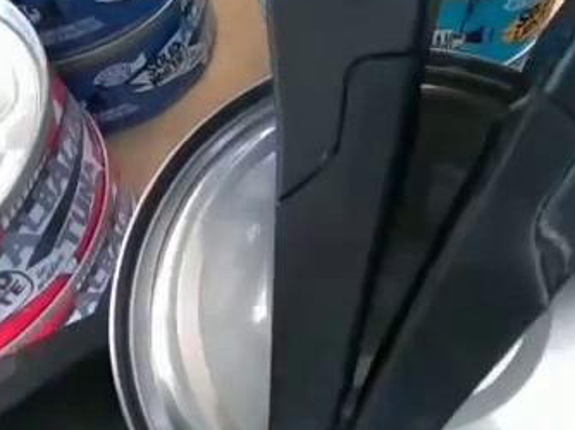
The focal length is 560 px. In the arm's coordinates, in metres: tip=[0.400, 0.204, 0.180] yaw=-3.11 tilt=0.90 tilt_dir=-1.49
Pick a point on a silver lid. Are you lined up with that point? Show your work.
Silver lid: at (207, 272)
Going straight down, the gripper lands at: (399, 305)
Gap right in the picture ≈ -0.028 m
Gap up in the picture ≈ -0.008 m (as if seen from straight overhead; perspective puts the point's pixel above the landing spot)
Picture right, in the arm's axes = (cos(yaw), sin(yaw)) = (cos(-3.11), sin(-3.11)) = (-1.000, -0.032)
Picture up, in the arm's axes = (-sin(yaw), cos(yaw)) = (0.032, -1.000)
Move = gap right · picture right + gap up · picture up = -0.028 · (-1.000, -0.032) + (-0.008) · (0.032, -1.000) = (0.028, 0.009) m
Goal = tip + move = (0.400, 0.204) + (0.028, 0.009) = (0.428, 0.213) m
Length of the move = √(0.028² + 0.009²) = 0.029 m
Lined up (within 0.02 m)? 0.029 ≥ 0.02, so no
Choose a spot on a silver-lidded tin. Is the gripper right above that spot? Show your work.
Silver-lidded tin: at (222, 322)
Going straight down, the gripper lands at: (399, 305)
Gap right in the picture ≈ -0.025 m
Gap up in the picture ≈ -0.014 m
Picture right, in the arm's axes = (cos(yaw), sin(yaw)) = (cos(-3.11), sin(-3.11)) = (-1.000, -0.032)
Picture up, in the arm's axes = (-sin(yaw), cos(yaw)) = (0.032, -1.000)
Move = gap right · picture right + gap up · picture up = -0.025 · (-1.000, -0.032) + (-0.014) · (0.032, -1.000) = (0.025, 0.015) m
Goal = tip + move = (0.400, 0.204) + (0.025, 0.015) = (0.425, 0.219) m
Length of the move = √(0.025² + 0.015²) = 0.029 m
Lined up (within 0.02 m)? 0.029 ≥ 0.02, so no
